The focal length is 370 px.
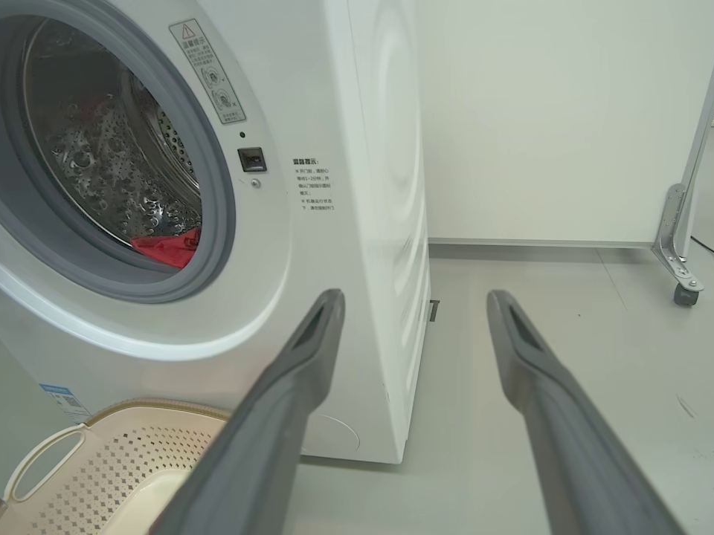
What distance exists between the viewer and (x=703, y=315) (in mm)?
639

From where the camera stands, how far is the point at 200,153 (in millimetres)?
318

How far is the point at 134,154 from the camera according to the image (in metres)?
0.621

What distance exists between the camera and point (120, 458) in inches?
19.87

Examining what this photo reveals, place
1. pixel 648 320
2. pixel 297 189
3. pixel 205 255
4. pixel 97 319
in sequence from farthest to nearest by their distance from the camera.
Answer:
1. pixel 648 320
2. pixel 97 319
3. pixel 205 255
4. pixel 297 189

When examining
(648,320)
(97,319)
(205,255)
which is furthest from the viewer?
(648,320)

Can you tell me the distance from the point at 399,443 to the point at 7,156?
1.804 feet

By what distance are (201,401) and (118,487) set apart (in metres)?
0.177

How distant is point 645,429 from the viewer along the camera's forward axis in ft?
1.527

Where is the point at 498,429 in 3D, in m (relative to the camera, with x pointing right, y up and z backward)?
(0.210, -0.242, -0.510)

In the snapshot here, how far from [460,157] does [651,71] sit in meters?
0.391

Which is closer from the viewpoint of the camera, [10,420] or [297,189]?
[297,189]

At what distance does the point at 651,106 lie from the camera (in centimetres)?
67.4

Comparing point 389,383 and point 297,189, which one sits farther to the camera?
point 389,383

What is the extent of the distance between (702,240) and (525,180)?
58.2cm

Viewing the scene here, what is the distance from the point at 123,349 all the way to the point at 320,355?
0.470 meters

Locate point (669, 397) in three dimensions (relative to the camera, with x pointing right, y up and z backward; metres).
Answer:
(0.491, -0.203, -0.502)

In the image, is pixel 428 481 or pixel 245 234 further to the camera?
pixel 428 481

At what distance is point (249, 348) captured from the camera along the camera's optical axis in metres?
0.402

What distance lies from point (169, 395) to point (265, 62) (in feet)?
1.391

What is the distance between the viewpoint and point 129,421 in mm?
501

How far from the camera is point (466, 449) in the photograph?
492 mm

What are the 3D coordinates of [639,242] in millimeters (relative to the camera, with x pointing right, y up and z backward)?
(659, 61, -786)
